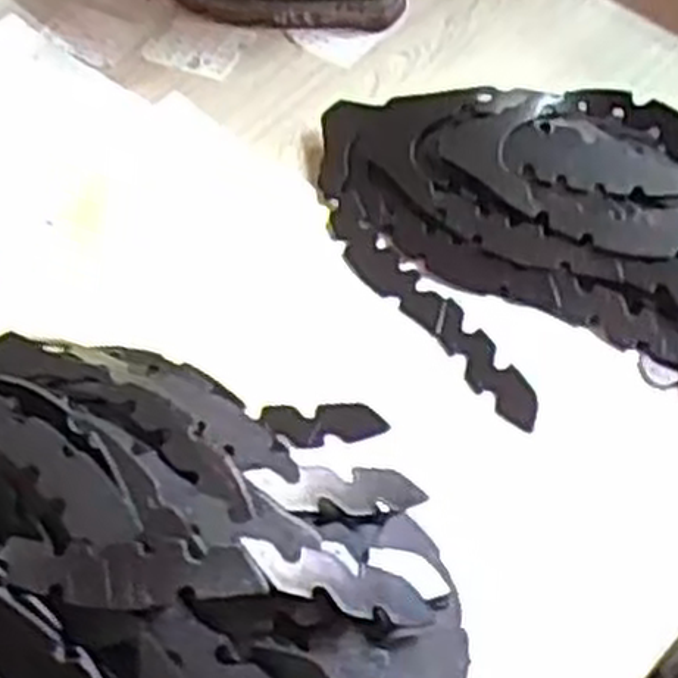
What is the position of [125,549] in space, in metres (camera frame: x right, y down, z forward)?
(-0.085, 0.084, 0.461)

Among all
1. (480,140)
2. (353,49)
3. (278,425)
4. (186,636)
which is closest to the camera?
(186,636)

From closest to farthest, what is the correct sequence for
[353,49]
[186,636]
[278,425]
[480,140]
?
[186,636] → [278,425] → [480,140] → [353,49]

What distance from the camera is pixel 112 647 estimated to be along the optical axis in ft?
1.484

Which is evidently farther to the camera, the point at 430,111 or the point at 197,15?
the point at 197,15

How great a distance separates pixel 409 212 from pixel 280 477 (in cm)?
19.5

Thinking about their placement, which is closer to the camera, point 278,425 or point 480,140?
point 278,425

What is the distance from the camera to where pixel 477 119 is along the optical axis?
65.6 cm

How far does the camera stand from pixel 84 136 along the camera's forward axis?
2.392 feet

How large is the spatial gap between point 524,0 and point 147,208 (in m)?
0.302

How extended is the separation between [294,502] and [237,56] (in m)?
0.373

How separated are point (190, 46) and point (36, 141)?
13.1cm

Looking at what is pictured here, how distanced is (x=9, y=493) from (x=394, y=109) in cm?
33.6

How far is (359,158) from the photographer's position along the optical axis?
66.0 cm

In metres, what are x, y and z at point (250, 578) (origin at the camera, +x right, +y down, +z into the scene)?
(-0.035, 0.095, 0.458)

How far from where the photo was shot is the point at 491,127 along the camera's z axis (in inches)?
25.58

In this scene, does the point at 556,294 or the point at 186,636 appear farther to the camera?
the point at 556,294

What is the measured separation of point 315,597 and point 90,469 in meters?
0.106

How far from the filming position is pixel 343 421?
0.584m

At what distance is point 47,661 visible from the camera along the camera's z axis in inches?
17.92

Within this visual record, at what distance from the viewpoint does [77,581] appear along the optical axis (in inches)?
18.03

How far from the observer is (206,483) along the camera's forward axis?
49.1 cm

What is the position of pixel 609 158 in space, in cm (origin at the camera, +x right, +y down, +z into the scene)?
(15.5, -10.3, 63.0)
